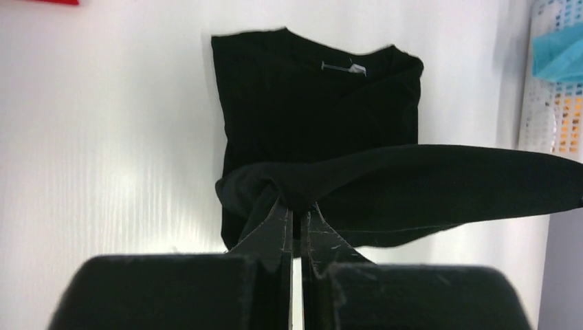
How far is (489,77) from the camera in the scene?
1.596 ft

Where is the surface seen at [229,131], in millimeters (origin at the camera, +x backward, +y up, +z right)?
(-305, 34, -68)

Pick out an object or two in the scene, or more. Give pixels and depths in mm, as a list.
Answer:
- cloth (323, 124): 350 mm

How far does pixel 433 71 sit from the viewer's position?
0.428 meters

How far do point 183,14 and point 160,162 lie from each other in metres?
0.143

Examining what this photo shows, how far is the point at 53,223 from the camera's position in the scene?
0.248 m

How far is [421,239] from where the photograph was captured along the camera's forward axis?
439 millimetres

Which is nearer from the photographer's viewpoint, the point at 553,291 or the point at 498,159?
the point at 498,159

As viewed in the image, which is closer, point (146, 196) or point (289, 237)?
point (289, 237)

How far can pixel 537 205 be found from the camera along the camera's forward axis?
0.701ft

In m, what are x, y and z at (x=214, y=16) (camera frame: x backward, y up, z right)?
(-0.293, 0.148, -0.081)

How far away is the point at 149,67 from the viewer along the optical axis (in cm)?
27.1

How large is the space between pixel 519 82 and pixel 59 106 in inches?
26.17

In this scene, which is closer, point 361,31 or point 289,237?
point 289,237

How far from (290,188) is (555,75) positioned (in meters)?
0.509

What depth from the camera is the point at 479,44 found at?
47.1cm

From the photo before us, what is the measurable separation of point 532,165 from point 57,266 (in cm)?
39.1

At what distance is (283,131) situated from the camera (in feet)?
1.081
